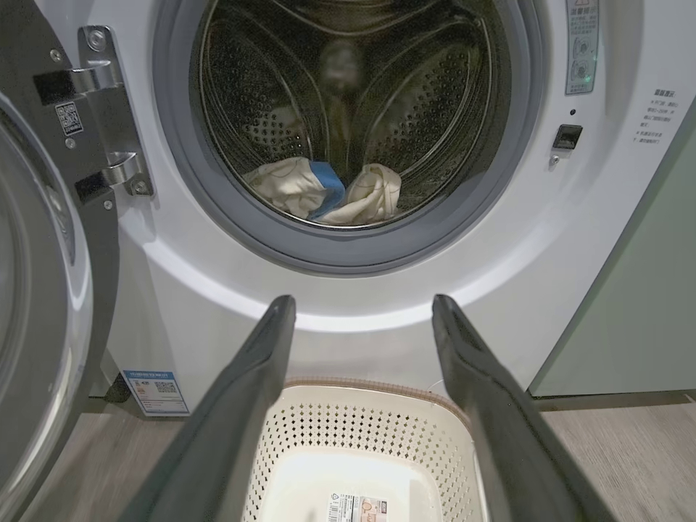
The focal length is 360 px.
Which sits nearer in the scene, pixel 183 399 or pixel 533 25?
pixel 533 25

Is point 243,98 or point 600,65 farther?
point 243,98

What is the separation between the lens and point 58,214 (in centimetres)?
17.1

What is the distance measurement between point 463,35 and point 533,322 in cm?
33.4

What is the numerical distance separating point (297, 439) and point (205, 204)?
365mm

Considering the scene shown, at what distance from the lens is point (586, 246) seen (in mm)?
361

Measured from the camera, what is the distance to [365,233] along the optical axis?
425mm

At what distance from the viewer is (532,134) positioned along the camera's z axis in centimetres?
30.9

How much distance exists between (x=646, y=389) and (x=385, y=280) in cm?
50.3

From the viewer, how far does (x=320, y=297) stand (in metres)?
0.424

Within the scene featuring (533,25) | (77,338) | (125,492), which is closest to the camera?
(77,338)

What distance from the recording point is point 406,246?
384 mm

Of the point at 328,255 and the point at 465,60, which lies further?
the point at 328,255

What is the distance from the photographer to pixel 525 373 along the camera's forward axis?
502mm

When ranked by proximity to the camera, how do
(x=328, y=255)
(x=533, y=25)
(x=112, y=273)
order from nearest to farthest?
(x=533, y=25) → (x=112, y=273) → (x=328, y=255)

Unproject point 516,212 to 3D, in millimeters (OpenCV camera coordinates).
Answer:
(174, -49, 356)

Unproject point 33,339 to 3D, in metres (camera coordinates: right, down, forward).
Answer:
(-0.196, 0.049, 0.222)

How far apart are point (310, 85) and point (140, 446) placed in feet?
1.912

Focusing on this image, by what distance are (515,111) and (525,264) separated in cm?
16.4

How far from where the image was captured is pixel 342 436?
0.524 metres

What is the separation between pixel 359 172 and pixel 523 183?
189mm

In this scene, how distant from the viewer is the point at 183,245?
0.376m

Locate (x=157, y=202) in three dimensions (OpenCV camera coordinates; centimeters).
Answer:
(-18.3, -5.6, 34.5)
